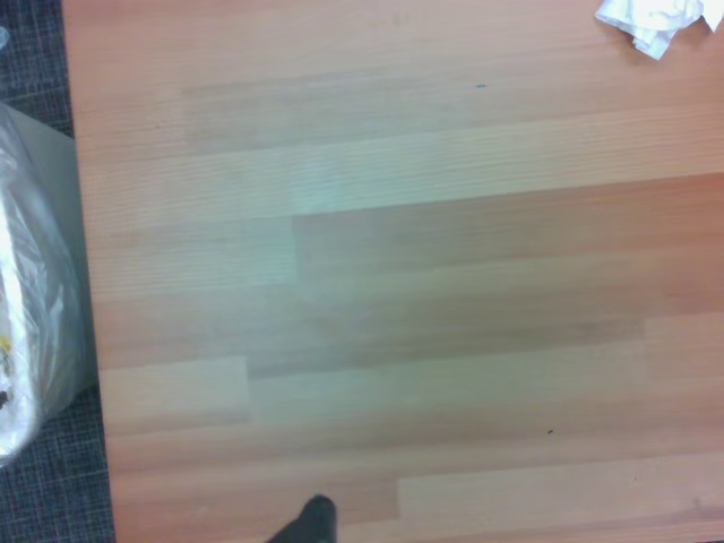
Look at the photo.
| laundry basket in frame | nope |
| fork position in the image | not in view |
